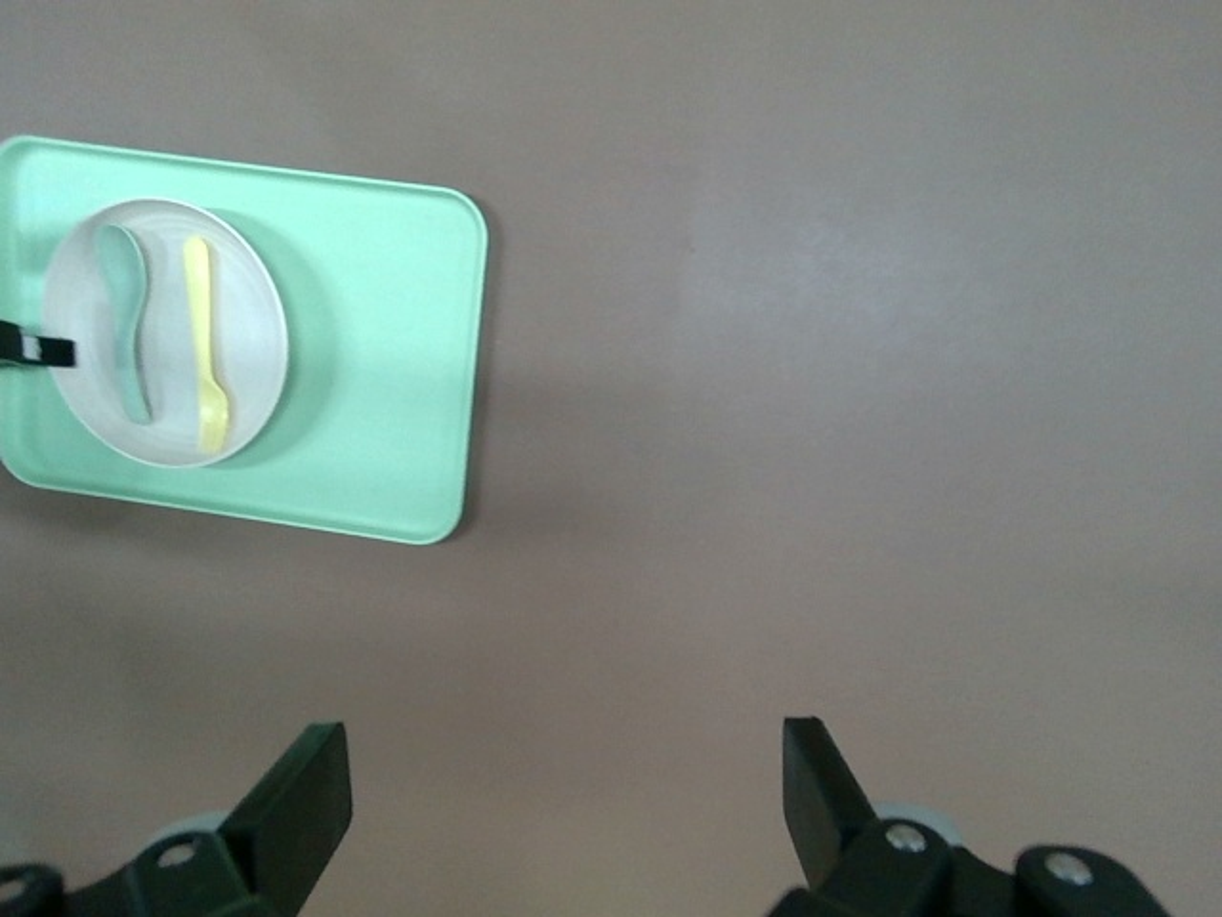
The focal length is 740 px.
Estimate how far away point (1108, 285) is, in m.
0.507
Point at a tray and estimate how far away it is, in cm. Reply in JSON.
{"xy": [375, 262], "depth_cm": 54.4}
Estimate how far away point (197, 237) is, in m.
0.544
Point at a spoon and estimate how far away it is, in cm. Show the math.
Pixel: (121, 256)
Edges: (115, 224), (148, 422)
Size in the image = sqrt((148 - 115)**2 + (422 - 224)**2) = 201 px
True size ~ 14.7 cm
Distance = focal length * true size / size in the image = 740 * 14.7 / 201 = 54.1 cm
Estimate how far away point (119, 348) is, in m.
0.561
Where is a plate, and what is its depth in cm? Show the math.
Pixel: (249, 314)
Edges: (165, 199), (165, 465)
Size in the image = 465 - 199 = 266 px
True size ~ 20.1 cm
Distance = focal length * true size / size in the image = 740 * 20.1 / 266 = 55.9 cm
